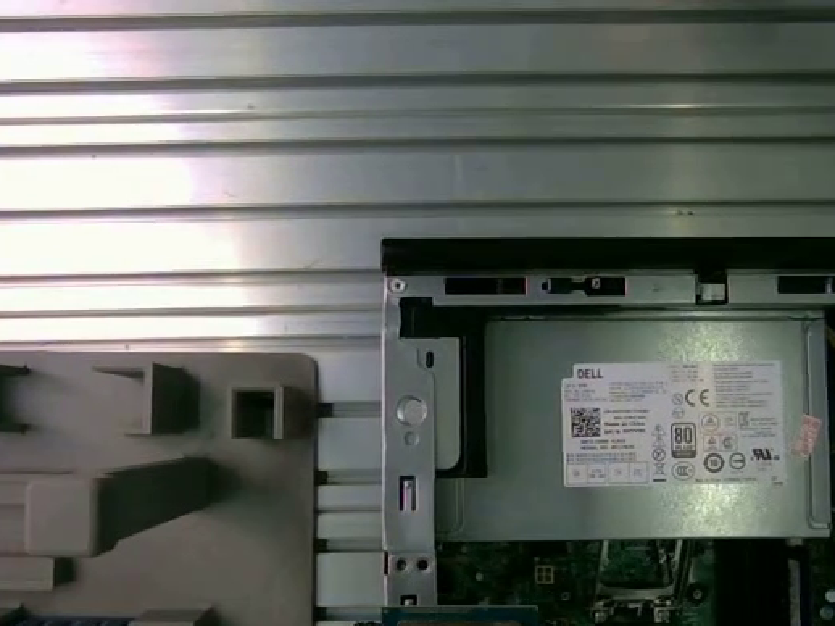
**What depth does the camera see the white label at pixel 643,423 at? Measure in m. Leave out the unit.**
0.221

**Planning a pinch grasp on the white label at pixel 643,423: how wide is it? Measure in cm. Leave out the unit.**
4.1

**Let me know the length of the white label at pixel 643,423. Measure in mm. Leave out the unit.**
77

